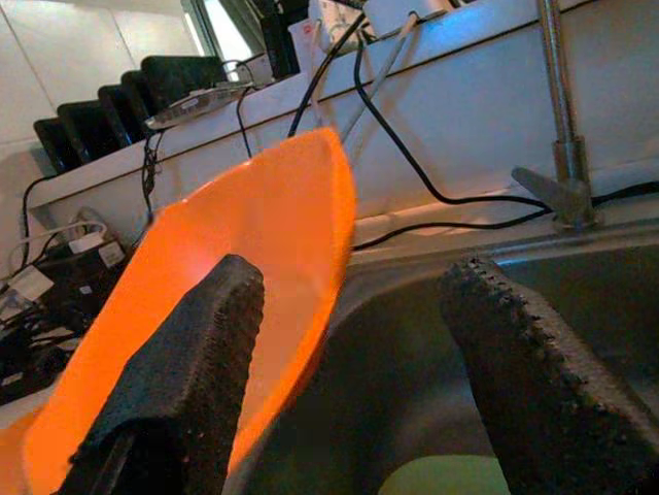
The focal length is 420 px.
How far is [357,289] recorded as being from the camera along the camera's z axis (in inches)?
18.19

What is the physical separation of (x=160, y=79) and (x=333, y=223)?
1.914ft

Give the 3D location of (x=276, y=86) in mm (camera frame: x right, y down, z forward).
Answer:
(-64, -189, 497)

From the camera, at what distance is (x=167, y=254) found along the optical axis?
0.293 metres

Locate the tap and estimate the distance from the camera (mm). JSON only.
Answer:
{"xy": [560, 124], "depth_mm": 380}

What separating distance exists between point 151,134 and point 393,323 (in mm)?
435

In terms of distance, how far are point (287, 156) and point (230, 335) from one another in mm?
173

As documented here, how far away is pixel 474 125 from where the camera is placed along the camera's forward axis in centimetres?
45.3

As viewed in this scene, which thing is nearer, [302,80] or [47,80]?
[302,80]

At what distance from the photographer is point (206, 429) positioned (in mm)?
63

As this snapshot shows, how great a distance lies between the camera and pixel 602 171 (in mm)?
430

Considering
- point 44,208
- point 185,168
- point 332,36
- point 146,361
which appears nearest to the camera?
point 146,361

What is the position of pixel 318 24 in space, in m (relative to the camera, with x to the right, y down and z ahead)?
(-0.013, -0.249, 0.469)

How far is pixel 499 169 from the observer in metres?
0.460

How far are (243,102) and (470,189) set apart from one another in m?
0.300

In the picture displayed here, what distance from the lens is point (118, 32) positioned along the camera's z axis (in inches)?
40.38

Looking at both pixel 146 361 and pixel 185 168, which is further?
pixel 185 168

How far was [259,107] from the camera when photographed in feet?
1.700
